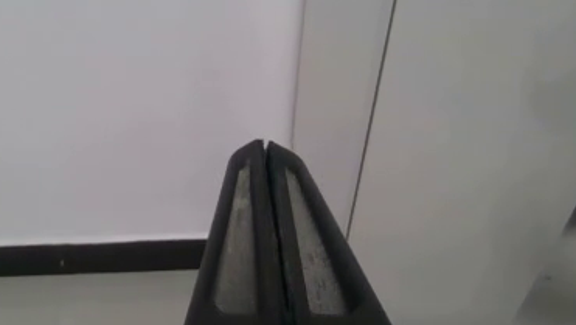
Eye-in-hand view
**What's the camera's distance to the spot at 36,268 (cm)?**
Estimated at 83.7 centimetres.

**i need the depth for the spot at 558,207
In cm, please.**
Close to 64.2 centimetres.

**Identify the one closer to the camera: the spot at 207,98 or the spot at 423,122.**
Looks like the spot at 423,122.

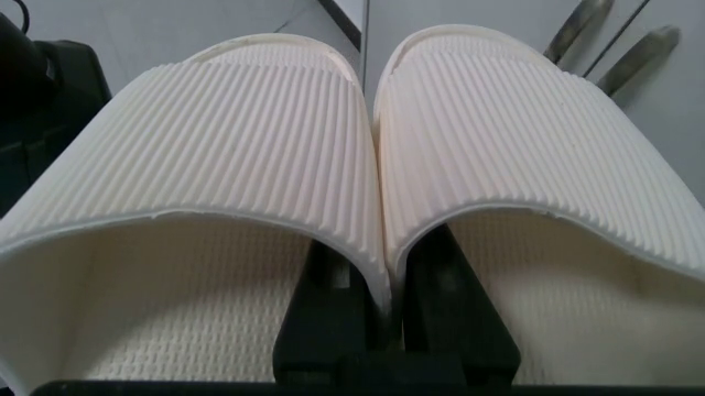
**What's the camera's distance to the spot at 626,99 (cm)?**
Estimated at 24.8 centimetres.

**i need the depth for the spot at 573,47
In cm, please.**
Close to 26.4 centimetres.

